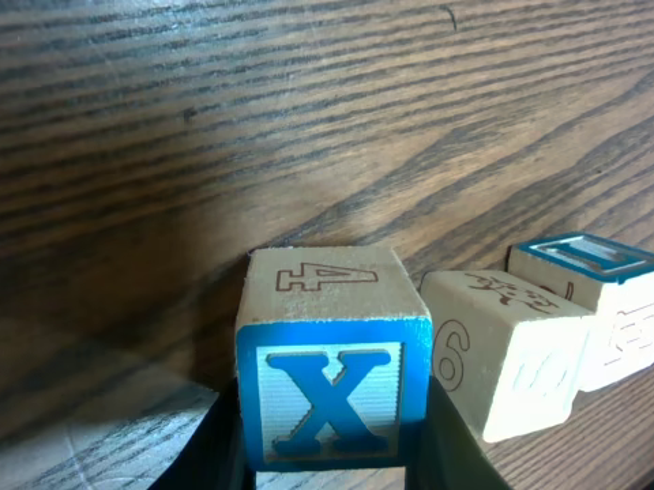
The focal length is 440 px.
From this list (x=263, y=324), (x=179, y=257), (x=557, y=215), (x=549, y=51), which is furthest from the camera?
(x=557, y=215)

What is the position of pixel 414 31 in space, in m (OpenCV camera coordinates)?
(0.019, -0.045, 0.094)

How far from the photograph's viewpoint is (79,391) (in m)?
0.086

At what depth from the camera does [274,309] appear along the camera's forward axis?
0.069 metres

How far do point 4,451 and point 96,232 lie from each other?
0.047m

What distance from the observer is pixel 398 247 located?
109 mm

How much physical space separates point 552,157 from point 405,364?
0.086 m

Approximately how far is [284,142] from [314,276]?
0.094 feet

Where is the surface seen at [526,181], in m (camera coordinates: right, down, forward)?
(0.055, -0.017, 0.122)

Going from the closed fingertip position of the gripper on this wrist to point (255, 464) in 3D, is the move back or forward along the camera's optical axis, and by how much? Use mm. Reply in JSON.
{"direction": "back", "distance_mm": 20}

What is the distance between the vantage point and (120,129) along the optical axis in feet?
0.248

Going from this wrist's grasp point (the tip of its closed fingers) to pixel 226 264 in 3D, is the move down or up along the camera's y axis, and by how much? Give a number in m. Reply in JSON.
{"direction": "up", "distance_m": 0.030}

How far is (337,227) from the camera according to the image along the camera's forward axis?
10.0cm

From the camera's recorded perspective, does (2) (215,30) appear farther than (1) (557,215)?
No

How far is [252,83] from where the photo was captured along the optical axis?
8.3 centimetres

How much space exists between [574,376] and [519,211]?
45mm

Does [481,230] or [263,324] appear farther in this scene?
[481,230]

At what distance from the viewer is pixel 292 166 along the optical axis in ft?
0.299

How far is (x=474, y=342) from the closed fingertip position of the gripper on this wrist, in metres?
0.037

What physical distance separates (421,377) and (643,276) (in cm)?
7.2

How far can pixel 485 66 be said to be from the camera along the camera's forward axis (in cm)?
10.4

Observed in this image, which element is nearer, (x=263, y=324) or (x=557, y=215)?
(x=263, y=324)

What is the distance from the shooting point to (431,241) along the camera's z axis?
0.372 ft

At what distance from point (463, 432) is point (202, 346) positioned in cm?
5.5

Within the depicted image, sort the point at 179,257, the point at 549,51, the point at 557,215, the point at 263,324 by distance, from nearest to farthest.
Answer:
the point at 263,324, the point at 179,257, the point at 549,51, the point at 557,215

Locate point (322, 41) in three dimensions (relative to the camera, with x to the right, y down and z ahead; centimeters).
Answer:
(-0.1, -4.0, 8.6)

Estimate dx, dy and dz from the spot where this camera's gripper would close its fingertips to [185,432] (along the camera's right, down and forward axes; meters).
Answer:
(-0.030, 0.008, 0.004)
